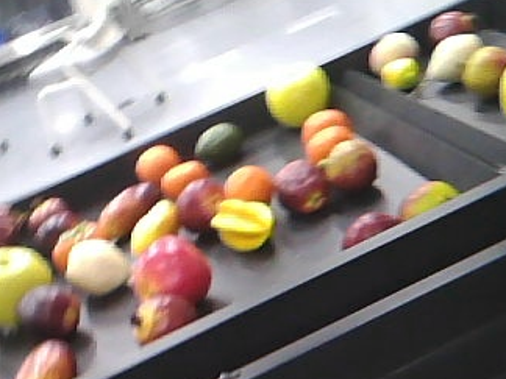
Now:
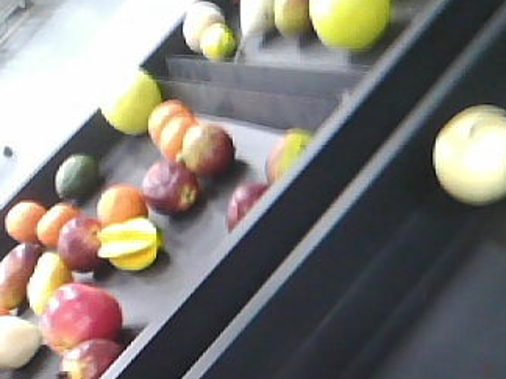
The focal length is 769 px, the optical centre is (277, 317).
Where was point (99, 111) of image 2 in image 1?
[263, 93]
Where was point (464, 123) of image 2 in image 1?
out of view
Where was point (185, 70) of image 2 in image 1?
[358, 87]
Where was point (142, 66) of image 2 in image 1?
[321, 67]
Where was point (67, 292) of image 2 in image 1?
[169, 244]
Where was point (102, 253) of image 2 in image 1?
[214, 221]
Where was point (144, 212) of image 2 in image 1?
[268, 200]
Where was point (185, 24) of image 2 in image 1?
[376, 45]
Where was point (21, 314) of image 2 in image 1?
[118, 246]
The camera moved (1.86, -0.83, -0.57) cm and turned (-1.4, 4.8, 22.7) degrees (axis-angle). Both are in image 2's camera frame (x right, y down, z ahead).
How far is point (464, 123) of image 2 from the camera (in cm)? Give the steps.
Same point in image 1: out of view, so can't triangulate
Depth ~ 72.0 cm
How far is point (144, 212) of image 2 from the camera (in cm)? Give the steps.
Same point in image 1: (268, 200)
Lens distortion: small
With the camera's turn undone = (268, 200) rotated by (1.4, -4.8, -22.7) degrees = (156, 206)
Disparity in x = 156 - 144 = 12 px
Pixels from centre = 156 - 277 = -121 px
Depth = (focal length * move right - pixels from centre * move ahead) / disparity = (769 * 1.86 - (-121) * (-0.57)) / 12 = (1430.34 - 68.97) / 12 = 1361.37 / 12 = 113.4 cm
